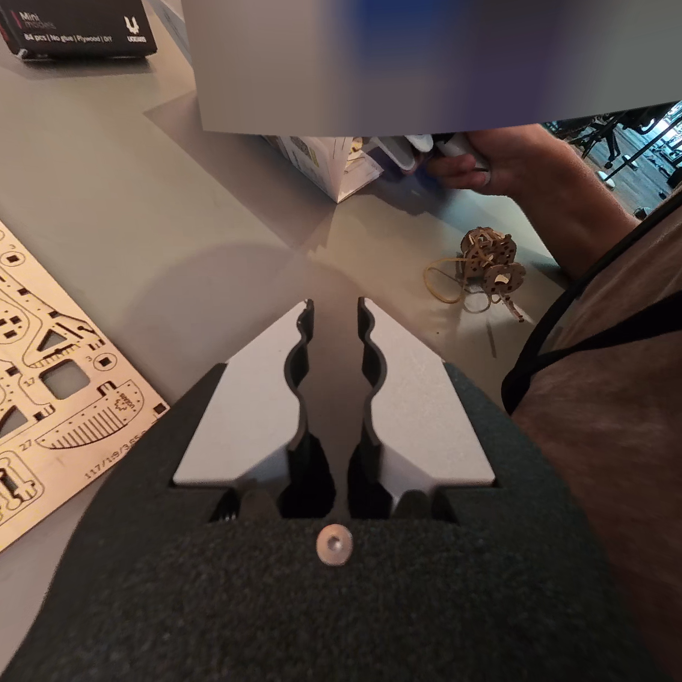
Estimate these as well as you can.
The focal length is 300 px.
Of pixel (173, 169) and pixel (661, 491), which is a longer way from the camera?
pixel (173, 169)
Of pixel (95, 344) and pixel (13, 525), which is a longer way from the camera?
pixel (95, 344)
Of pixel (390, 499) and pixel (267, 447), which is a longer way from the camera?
pixel (390, 499)
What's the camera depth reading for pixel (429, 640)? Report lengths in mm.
approx. 41 mm
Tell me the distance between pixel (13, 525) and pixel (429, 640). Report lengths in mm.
approx. 155 mm
